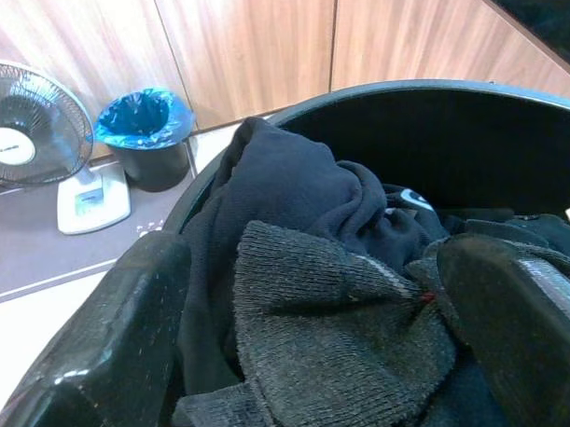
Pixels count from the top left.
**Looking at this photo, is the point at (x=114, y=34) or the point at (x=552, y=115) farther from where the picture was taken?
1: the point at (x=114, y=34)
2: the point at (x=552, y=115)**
1: the point at (x=114, y=34)

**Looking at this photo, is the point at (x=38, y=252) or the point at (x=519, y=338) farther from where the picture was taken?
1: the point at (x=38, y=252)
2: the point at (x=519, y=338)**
1: the point at (x=38, y=252)

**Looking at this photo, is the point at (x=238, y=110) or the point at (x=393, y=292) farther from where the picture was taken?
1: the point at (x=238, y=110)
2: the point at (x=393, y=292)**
1: the point at (x=238, y=110)

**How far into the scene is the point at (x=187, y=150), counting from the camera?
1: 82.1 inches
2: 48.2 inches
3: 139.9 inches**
2: 48.2 inches

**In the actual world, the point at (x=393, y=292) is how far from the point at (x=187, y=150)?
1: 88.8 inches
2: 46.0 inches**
2: 46.0 inches

